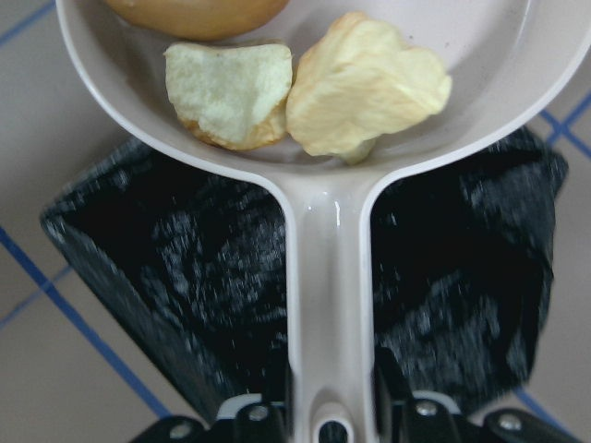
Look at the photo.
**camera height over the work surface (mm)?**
The camera is at 384 mm.

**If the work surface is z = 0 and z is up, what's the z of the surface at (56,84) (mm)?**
It's 0 mm up.

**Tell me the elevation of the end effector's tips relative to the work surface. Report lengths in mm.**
I'd estimate 218 mm.

